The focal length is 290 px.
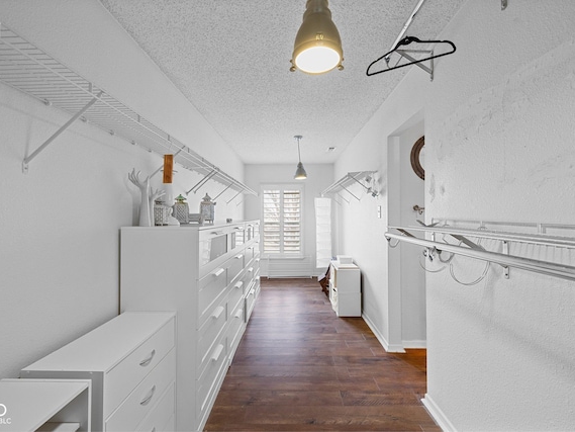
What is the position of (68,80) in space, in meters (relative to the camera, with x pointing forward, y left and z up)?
(1.04, 0.80, 0.49)

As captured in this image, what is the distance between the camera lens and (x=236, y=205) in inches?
227

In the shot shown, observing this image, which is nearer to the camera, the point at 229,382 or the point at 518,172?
the point at 518,172

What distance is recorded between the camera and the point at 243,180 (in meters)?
6.51

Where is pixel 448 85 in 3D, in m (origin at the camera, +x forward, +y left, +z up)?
(1.80, -1.02, 0.82)

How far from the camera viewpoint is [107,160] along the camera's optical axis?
1767 millimetres

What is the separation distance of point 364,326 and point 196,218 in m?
2.61

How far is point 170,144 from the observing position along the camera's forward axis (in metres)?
2.08

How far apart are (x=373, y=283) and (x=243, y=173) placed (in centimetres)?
400

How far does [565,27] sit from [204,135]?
3.21 meters

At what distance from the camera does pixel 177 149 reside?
237 cm

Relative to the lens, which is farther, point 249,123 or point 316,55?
point 249,123

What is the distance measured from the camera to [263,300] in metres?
4.88

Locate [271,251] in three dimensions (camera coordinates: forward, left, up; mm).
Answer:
(6661, 373, -825)

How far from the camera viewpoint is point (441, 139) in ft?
6.25

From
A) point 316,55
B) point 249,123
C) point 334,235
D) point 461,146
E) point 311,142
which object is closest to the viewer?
point 316,55

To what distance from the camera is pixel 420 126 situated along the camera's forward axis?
3063 mm

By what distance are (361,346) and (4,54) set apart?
3428 mm

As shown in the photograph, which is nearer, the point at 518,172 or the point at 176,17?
the point at 518,172

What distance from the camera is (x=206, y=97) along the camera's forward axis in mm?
2926

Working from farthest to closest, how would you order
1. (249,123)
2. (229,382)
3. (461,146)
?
(249,123)
(229,382)
(461,146)

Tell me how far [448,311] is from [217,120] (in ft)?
10.5

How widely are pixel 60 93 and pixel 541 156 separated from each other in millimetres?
1998
